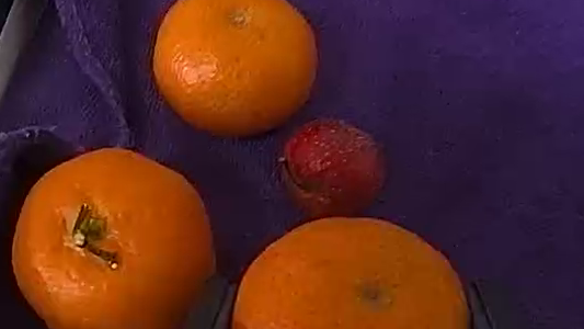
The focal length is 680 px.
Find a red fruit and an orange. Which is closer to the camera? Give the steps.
Red fruit: pixel (334, 169), depth ≈ 15.1 cm
Orange: pixel (115, 248), depth ≈ 11.5 cm
Depths: 11.5 < 15.1
Closer: orange
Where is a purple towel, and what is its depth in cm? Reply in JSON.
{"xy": [540, 21], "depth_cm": 21.5}
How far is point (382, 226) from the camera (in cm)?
11.4
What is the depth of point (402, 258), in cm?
10.6
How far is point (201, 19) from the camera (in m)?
0.153
